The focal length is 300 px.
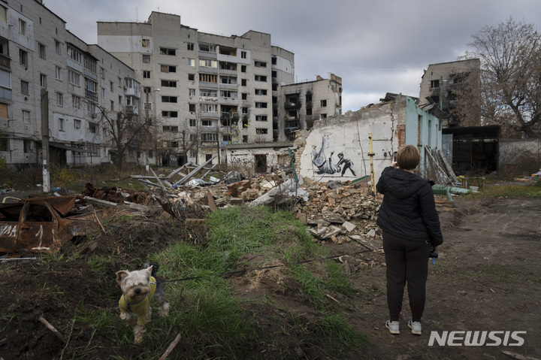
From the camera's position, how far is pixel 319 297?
3.83 metres

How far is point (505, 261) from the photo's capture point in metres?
5.38

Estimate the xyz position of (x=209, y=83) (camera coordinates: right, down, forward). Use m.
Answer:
(-10.59, -16.76, 51.09)

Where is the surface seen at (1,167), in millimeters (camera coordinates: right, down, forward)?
(-14930, -710, 16422)

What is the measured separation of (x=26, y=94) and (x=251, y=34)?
3870 cm

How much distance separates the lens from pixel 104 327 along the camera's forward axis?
2477 millimetres

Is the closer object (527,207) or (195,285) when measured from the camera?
(195,285)

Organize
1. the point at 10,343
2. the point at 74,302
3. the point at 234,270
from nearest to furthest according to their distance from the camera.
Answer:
the point at 10,343 < the point at 74,302 < the point at 234,270

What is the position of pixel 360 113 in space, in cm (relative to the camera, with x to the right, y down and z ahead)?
(406, -299, 1336)

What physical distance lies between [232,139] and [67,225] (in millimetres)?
41927

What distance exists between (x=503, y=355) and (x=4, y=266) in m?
5.97

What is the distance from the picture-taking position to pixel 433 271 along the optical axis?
5074 millimetres

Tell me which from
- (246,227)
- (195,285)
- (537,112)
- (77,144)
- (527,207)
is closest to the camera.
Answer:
(195,285)

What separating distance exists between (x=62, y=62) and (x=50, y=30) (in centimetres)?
291

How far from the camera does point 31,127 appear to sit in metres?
25.2

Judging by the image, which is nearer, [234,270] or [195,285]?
[195,285]

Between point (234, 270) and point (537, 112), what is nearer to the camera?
point (234, 270)

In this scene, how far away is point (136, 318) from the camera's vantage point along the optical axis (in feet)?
8.31

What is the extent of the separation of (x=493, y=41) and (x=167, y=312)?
1403 inches

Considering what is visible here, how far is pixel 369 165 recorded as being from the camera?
13305 mm

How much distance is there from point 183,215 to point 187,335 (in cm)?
398

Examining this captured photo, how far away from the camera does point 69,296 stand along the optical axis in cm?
281

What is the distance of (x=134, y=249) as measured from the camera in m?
4.59
